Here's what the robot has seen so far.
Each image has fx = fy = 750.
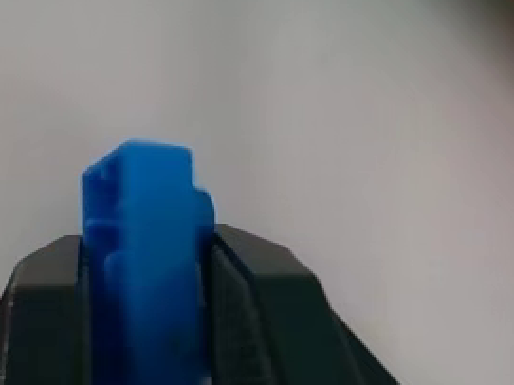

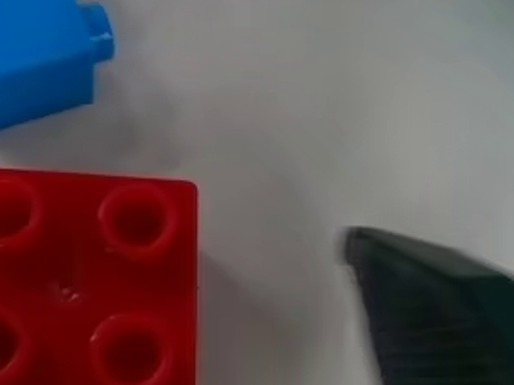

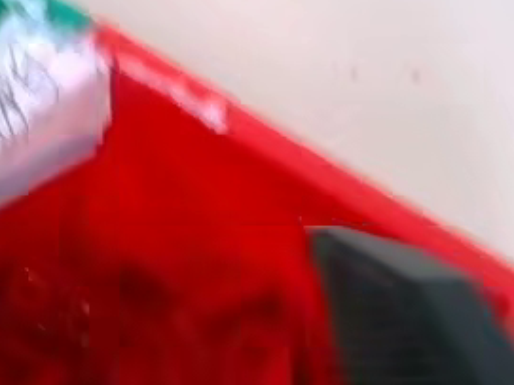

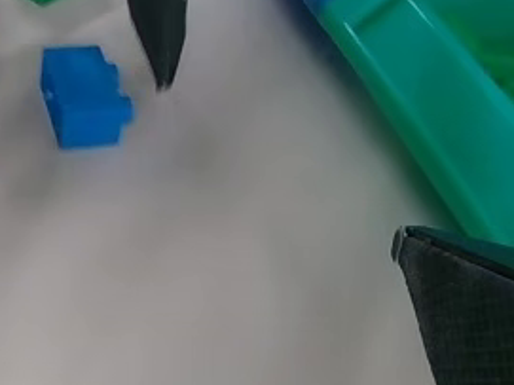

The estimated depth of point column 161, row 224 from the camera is 0.219 meters.
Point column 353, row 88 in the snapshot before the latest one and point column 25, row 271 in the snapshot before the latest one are 0.179 meters apart.
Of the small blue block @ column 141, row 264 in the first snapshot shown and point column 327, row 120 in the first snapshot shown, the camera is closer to the small blue block @ column 141, row 264 in the first snapshot shown.
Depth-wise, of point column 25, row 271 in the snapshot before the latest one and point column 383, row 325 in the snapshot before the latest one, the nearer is point column 383, row 325 in the snapshot before the latest one.
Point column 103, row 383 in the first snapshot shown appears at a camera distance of 0.084 meters.
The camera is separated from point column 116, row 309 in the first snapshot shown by 0.086 meters.
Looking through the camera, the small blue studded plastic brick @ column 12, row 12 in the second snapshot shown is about 0.107 meters away.
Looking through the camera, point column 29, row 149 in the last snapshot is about 0.226 meters away.
